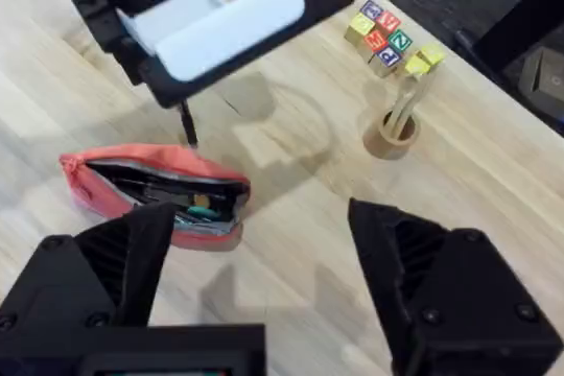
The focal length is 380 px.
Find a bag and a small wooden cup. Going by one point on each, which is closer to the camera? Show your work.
Bag: at (123, 177), depth ≈ 45.2 cm
Small wooden cup: at (388, 147), depth ≈ 51.4 cm
Depths: 45.2 < 51.4
Closer: bag
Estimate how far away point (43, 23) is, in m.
0.553
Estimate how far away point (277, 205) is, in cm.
52.1
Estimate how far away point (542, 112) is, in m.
1.529
